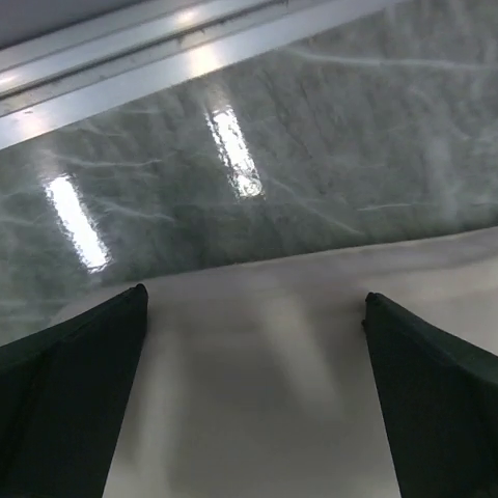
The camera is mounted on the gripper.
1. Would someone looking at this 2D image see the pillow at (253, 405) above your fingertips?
no
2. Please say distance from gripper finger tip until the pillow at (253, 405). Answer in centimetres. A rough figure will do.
4 cm
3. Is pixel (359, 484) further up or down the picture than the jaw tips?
down
